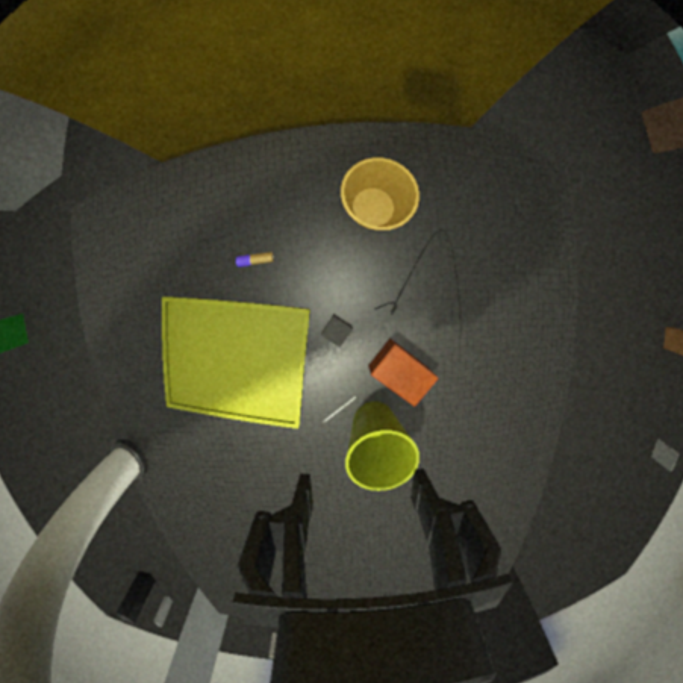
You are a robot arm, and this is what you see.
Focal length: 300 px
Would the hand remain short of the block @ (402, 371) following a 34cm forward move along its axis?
No
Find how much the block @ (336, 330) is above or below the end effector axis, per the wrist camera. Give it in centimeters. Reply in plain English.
That's 5.1cm up, gripper frame.
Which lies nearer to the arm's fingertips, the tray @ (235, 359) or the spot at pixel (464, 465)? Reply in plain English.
The closer one is the tray @ (235, 359).
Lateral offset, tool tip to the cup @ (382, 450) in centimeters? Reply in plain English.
Around 5.1cm right.
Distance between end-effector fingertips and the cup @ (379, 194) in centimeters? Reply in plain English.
The gap is 35.8cm.
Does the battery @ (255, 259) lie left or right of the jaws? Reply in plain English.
For the battery @ (255, 259), it's left.
